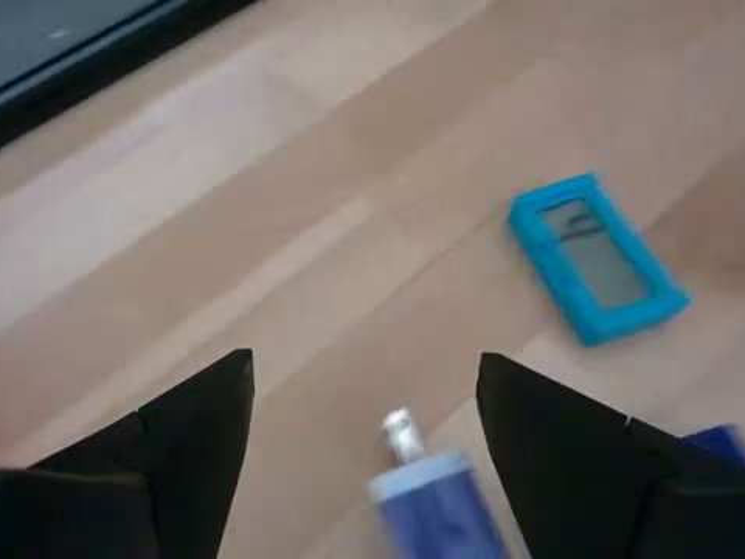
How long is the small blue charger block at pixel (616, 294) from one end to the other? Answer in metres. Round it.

0.06 m.

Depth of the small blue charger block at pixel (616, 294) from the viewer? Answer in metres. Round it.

0.18 m.

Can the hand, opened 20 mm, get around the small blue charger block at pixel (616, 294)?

No.

